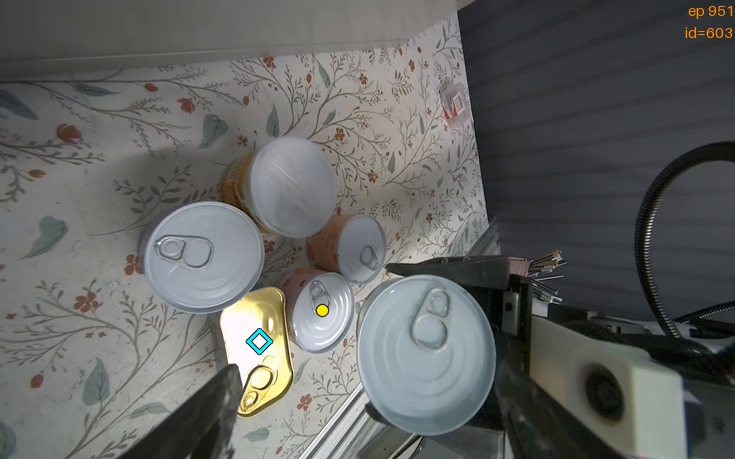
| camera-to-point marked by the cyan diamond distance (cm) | 22.5 |
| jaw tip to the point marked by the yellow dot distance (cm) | 17.1 |
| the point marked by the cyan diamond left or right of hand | left |
